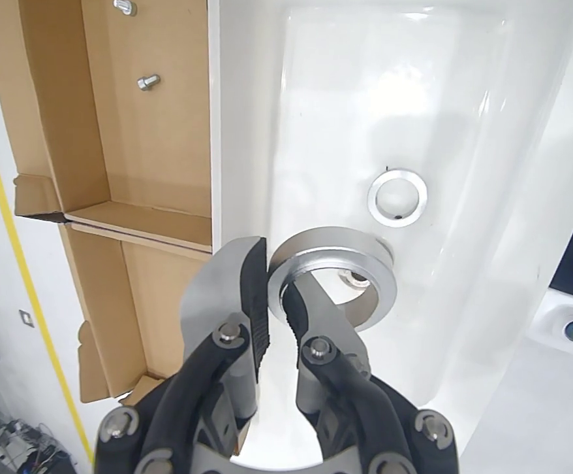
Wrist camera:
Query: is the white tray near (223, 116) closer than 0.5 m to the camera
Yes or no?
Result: Yes
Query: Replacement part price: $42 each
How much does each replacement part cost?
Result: $42
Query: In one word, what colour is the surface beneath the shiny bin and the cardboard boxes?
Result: White
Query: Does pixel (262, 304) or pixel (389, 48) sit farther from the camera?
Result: Pixel (389, 48)
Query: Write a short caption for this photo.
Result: Gripper holding a metal ring
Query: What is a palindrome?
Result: A palindrome is a word or phrase that reads the same forwards and backwards.
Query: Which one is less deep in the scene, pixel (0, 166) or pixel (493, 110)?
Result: Pixel (493, 110)
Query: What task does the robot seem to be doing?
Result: Sorting metal parts
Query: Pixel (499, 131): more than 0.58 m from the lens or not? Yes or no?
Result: No
